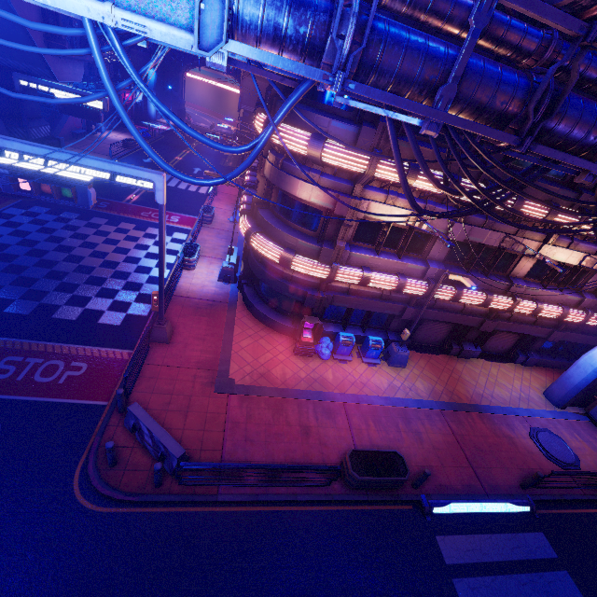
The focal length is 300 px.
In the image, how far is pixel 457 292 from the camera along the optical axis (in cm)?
1468

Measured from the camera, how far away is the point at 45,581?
22.8 ft

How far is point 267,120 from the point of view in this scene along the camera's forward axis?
1167 centimetres

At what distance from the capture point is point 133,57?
5541 cm

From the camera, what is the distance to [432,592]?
863cm

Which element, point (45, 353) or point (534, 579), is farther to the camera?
point (45, 353)

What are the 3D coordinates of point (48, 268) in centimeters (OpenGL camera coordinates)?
(-1325, 160, -1580)

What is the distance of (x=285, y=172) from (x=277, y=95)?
3.43 m

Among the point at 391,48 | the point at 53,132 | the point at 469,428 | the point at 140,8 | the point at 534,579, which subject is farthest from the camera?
the point at 53,132

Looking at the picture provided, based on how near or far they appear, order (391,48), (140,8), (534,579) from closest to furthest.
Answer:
(140,8) < (391,48) < (534,579)

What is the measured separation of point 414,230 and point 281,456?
424 inches

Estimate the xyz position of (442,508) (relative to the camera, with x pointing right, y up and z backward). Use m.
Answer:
(5.10, -7.44, -10.56)

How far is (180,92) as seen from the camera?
61.9 meters

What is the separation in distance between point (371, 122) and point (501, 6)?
515 centimetres

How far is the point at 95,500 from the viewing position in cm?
840

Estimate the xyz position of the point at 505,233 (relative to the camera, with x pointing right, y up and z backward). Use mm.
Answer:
(9545, 2995, -13789)

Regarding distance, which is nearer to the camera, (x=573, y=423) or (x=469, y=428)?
(x=469, y=428)

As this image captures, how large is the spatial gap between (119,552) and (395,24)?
1410 cm

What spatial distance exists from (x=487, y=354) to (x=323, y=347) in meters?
11.8

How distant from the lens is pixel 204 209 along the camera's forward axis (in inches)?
1005

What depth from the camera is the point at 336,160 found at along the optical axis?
1091 centimetres

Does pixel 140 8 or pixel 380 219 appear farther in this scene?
pixel 380 219

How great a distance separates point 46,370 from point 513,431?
20418 mm
